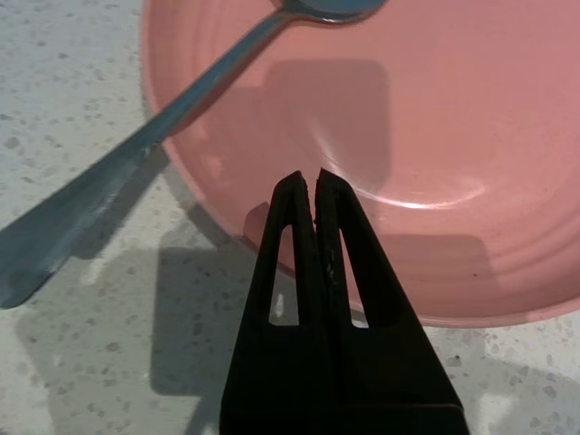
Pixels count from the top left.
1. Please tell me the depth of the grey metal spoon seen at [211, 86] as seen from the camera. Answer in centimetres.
~15.3 centimetres
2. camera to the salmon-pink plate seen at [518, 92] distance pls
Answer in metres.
~0.167 metres
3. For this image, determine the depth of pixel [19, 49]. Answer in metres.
~0.171 metres
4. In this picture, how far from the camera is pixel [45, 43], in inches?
~6.8 inches
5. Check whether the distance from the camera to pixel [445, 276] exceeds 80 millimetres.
yes
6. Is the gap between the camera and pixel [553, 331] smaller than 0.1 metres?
no
